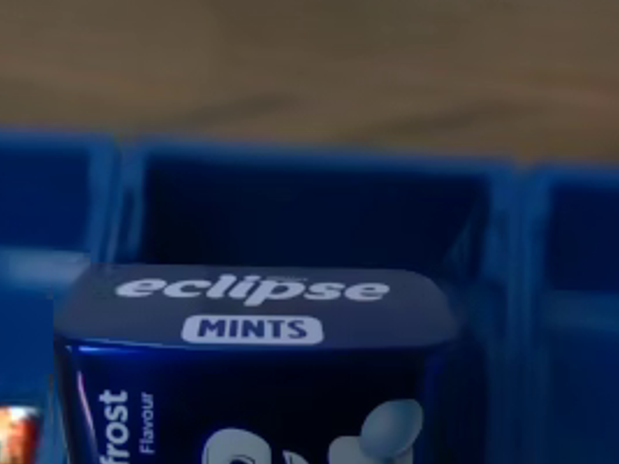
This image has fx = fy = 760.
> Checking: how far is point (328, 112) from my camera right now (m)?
It's roughly 0.295m from the lens.
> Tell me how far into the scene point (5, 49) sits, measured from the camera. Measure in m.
About 0.310m from the camera.
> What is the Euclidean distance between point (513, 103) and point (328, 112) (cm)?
Looks like 7.0cm.
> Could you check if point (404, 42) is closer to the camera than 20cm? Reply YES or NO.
NO
